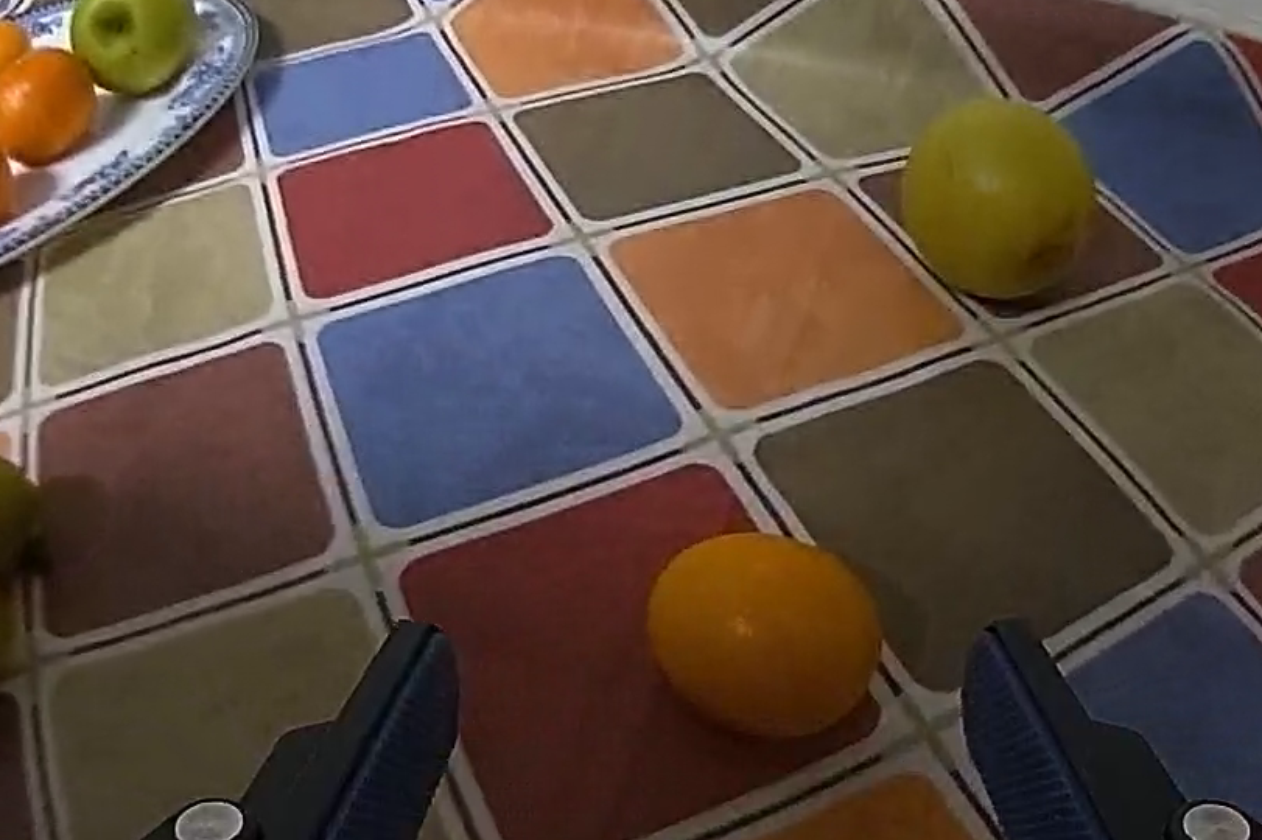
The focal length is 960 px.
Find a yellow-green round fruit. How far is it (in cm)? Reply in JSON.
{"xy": [996, 195], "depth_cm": 21.3}
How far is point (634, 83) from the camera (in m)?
0.311
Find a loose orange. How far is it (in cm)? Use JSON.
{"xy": [764, 633], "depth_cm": 14.3}
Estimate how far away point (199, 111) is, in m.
0.268
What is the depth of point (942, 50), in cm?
29.7
